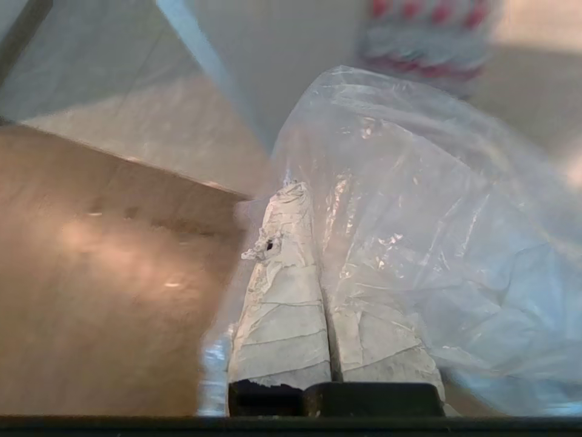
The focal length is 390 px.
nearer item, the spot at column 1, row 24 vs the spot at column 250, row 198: the spot at column 250, row 198
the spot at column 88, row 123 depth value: 119.7 centimetres
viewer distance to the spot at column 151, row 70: 121.1 centimetres
